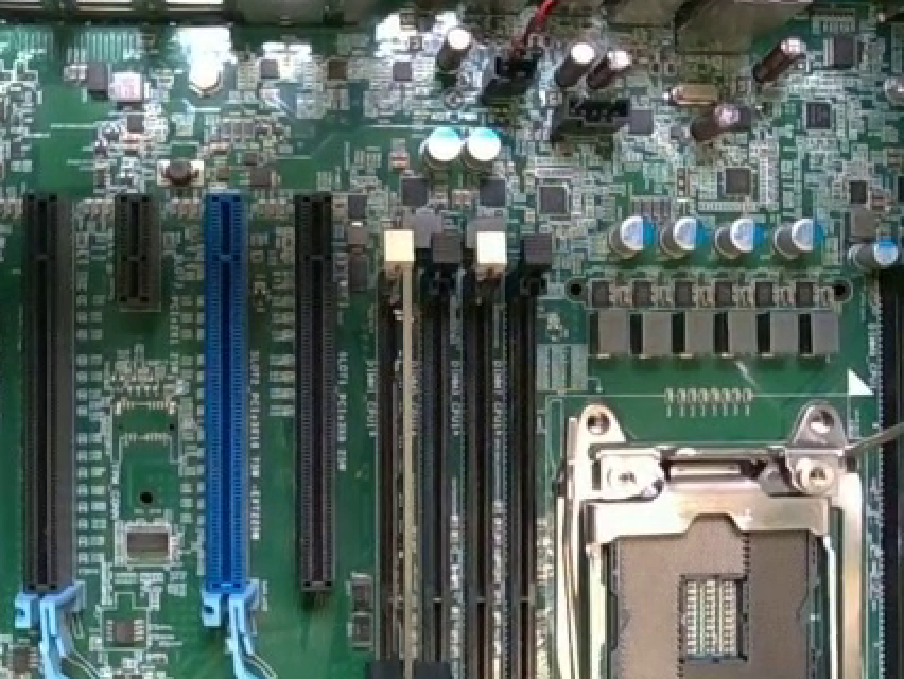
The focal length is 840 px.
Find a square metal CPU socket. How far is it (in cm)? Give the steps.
Position in the image: (714, 559)
Endpoints: (556, 613), (864, 610)
Span in pixels = √((864 - 556)² + (613 - 610)²) = 308 px
Real span ≈ 7.7 cm
Depth = focal length × real span / span in pixels = 840 × 7.7 / 308 = 21.0 cm
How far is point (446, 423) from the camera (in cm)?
19.9
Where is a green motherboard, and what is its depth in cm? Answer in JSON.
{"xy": [81, 124], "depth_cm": 19.7}
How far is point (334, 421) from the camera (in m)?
0.20
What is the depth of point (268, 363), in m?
0.20
